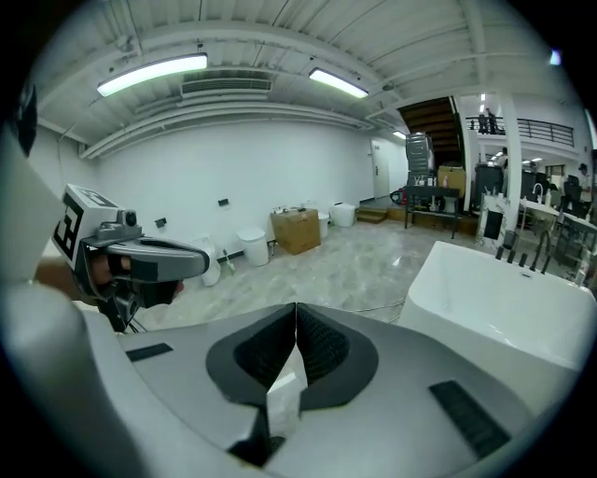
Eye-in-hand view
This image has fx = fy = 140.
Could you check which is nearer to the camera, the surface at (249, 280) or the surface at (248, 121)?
surface at (249, 280)
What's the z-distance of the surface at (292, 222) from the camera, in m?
2.13
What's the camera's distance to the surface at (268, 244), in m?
2.90
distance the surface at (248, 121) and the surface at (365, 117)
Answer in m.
2.84
